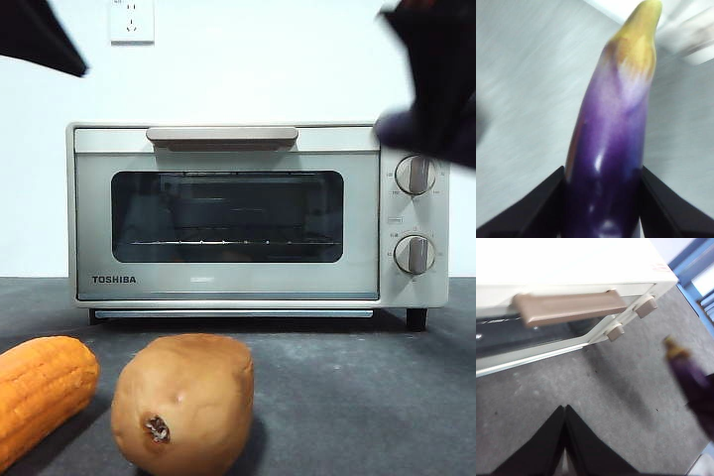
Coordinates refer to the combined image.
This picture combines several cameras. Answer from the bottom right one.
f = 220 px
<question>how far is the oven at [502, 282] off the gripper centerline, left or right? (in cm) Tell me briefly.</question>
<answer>Roughly 4.7 cm left for the oven at [502, 282].</answer>
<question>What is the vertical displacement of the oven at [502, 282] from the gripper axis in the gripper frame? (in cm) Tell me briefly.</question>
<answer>Estimate: 6.4 cm up.</answer>
